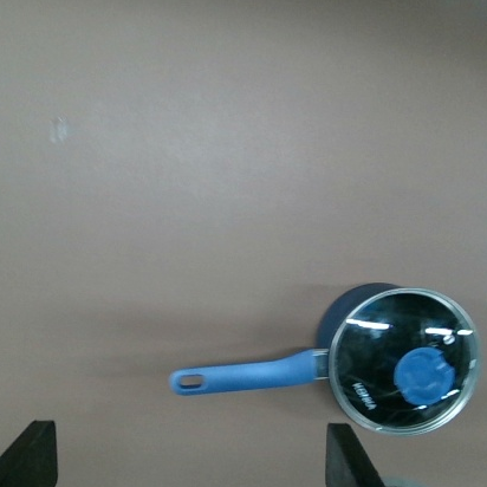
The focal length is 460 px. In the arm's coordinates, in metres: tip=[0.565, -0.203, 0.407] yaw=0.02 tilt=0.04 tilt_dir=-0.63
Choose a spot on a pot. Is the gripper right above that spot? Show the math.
Pot: pixel (403, 358)
Spot straight below the gripper: (203, 270)
Offset right in the picture: about 0.203 m
Offset up in the picture: about -0.080 m
Picture right, in the arm's axes = (cos(yaw), sin(yaw)) = (cos(0.02), sin(0.02)) = (1.000, 0.020)
Picture up, in the arm's axes = (-sin(yaw), cos(yaw)) = (-0.020, 1.000)
Move = offset right * picture right + offset up * picture up = 0.203 * (1.000, 0.020) + (-0.080) * (-0.020, 1.000) = (0.205, -0.076) m
Target = tip + move = (0.565, -0.203) + (0.205, -0.076) = (0.770, -0.279) m
Length of the move = sqrt(0.205^2 + (-0.076)^2) = 0.219 m
Lined up (within 0.02 m)? 0.219 >= 0.02, so no
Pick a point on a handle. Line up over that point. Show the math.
Handle: pixel (242, 378)
Spot straight below the gripper: (203, 270)
Offset right in the picture: about 0.040 m
Offset up in the picture: about -0.105 m
Picture right, in the arm's axes = (cos(yaw), sin(yaw)) = (cos(0.02), sin(0.02)) = (1.000, 0.020)
Picture up, in the arm's axes = (-sin(yaw), cos(yaw)) = (-0.020, 1.000)
Move = offset right * picture right + offset up * picture up = 0.040 * (1.000, 0.020) + (-0.105) * (-0.020, 1.000) = (0.042, -0.104) m
Target = tip + move = (0.565, -0.203) + (0.042, -0.104) = (0.607, -0.307) m
Length of the move = sqrt(0.042^2 + (-0.104)^2) = 0.112 m
Already lined up (within 0.02 m)? 0.112 >= 0.02, so no
